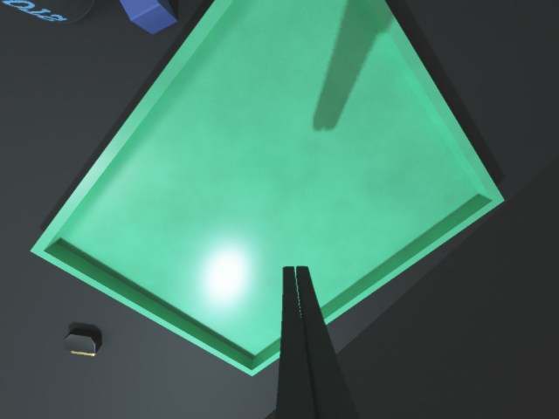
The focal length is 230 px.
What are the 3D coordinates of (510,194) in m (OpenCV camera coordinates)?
(0.186, -0.012, 0.188)

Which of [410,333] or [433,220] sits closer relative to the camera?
[433,220]

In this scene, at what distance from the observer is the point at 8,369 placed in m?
0.240

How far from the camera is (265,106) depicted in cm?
15.0

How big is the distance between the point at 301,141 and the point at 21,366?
1.175 feet

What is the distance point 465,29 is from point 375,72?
0.193 feet

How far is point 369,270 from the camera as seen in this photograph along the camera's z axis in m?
0.208

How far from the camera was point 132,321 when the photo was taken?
223 mm

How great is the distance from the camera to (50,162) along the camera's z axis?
6.33 inches

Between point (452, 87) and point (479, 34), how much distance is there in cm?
3.0

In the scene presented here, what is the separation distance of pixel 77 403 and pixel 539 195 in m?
1.744

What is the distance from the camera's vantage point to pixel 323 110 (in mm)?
153

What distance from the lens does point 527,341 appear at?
61.65 inches

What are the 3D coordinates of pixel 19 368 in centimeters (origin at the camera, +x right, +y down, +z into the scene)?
(-26.9, 16.5, 24.1)

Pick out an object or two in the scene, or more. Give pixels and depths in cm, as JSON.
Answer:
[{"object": "plug", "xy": [83, 341], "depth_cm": 21.6}, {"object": "tray", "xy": [272, 175], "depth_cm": 16.9}]

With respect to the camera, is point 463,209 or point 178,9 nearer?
point 178,9

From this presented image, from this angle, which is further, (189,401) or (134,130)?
(189,401)

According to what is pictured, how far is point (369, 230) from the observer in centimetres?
19.2
